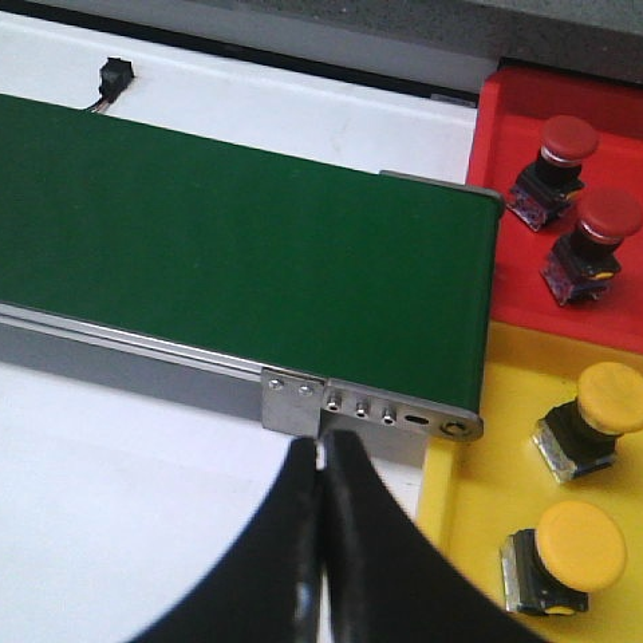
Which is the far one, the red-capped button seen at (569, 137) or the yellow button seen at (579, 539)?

red-capped button

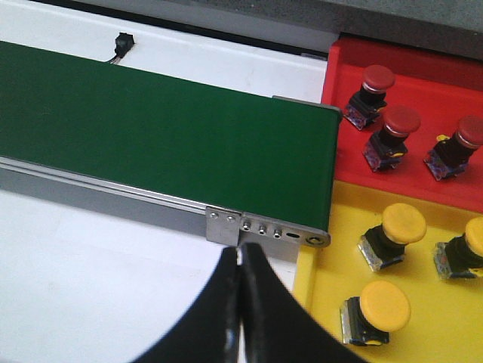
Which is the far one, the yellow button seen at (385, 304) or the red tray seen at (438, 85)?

red tray

